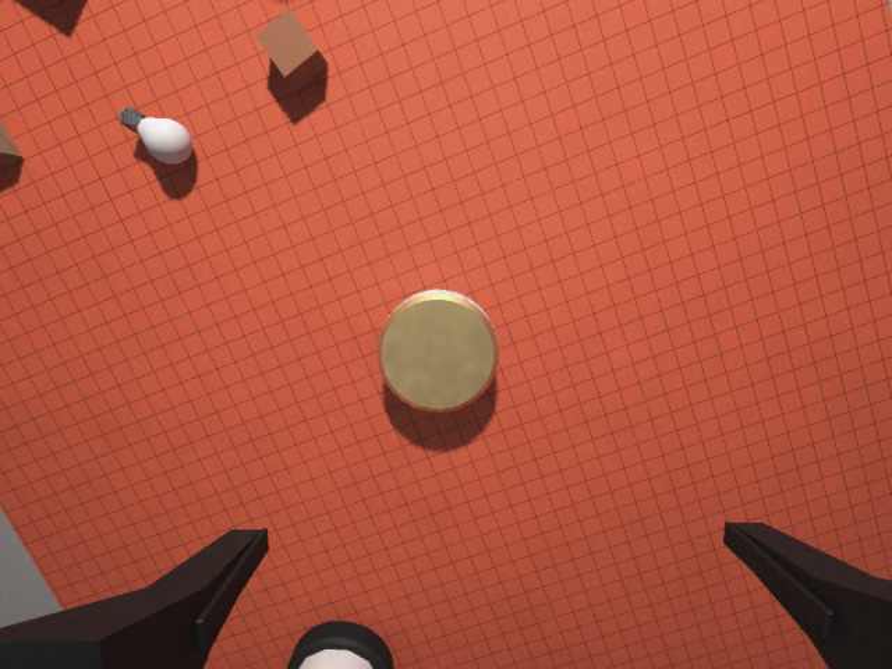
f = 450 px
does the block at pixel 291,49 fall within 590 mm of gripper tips yes
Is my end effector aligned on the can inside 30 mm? yes
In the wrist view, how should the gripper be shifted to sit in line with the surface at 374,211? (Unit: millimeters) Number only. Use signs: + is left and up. [+62, +100]
